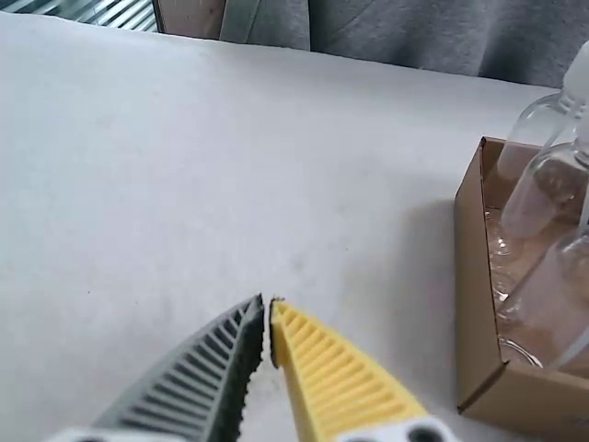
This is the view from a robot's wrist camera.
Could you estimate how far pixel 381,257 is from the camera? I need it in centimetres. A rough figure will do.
approximately 27 cm

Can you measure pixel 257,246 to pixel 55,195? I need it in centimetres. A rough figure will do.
approximately 15 cm

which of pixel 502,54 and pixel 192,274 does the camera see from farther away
pixel 502,54

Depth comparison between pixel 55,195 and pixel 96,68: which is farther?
pixel 96,68

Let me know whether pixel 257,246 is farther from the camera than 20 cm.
yes

